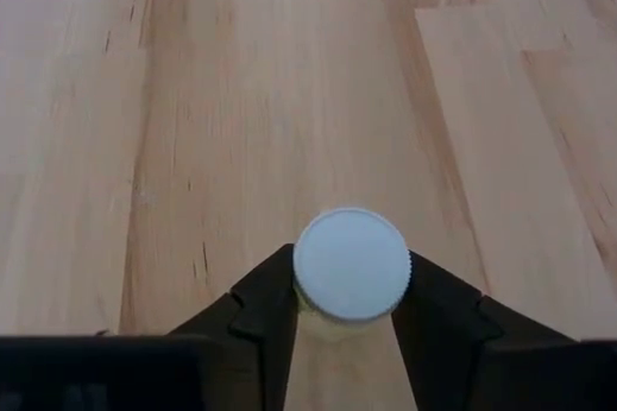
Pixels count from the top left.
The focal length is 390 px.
Find the true width of the white cap at (352, 265).
0.026 metres
